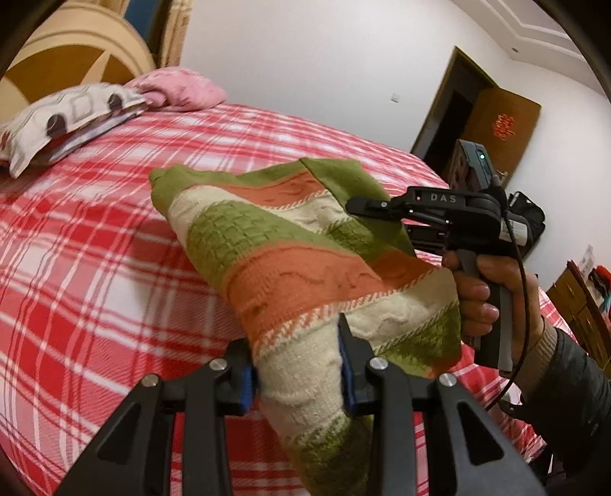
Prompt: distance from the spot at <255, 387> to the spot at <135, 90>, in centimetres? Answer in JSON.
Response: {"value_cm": 109.9}

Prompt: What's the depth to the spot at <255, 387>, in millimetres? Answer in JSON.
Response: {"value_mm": 82}

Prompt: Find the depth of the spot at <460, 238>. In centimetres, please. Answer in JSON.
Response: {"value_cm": 16.6}

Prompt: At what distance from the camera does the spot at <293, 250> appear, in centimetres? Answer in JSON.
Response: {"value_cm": 12.1}

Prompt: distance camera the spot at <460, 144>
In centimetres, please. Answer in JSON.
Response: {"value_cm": 17.4}

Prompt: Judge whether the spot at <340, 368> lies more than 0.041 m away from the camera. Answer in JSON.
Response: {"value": true}

